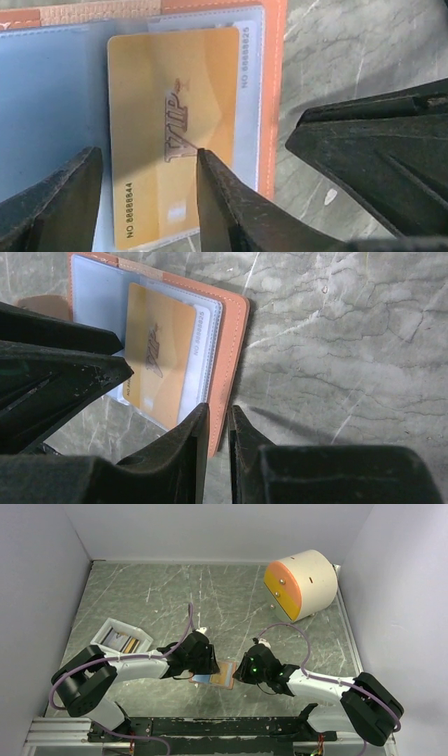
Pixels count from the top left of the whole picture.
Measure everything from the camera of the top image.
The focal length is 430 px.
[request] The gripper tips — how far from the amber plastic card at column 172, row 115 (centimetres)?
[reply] 1.9
